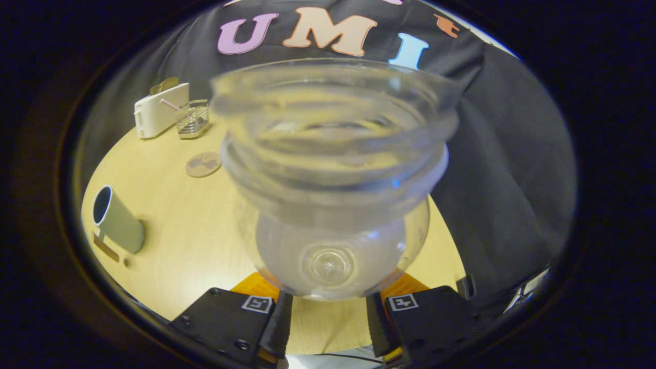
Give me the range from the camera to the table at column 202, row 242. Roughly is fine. ~0.20 meters
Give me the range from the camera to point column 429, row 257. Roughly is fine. ~0.27 meters
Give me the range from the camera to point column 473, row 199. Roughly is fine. ~0.58 meters
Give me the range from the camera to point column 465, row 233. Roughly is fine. ~0.61 meters
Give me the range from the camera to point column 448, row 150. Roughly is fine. ~0.71 meters
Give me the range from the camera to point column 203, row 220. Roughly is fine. ~0.23 meters
